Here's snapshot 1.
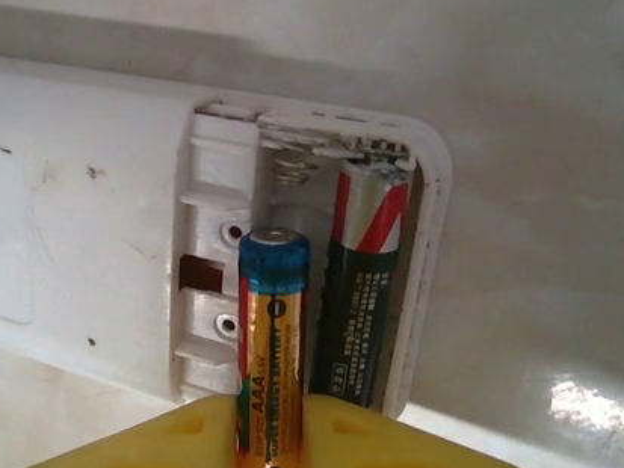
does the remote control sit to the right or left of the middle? Left.
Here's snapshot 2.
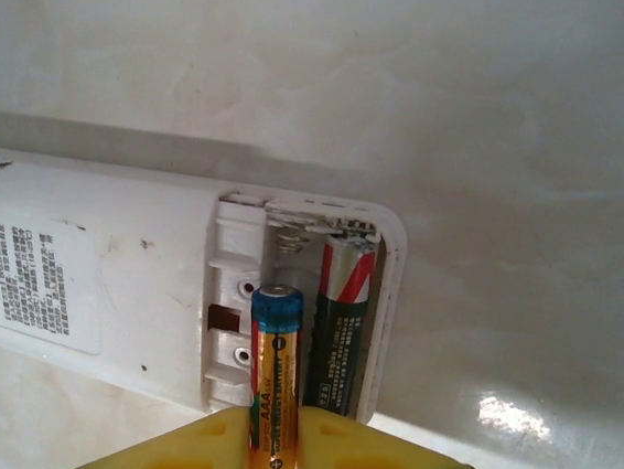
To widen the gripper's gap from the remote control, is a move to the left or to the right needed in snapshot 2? Right.
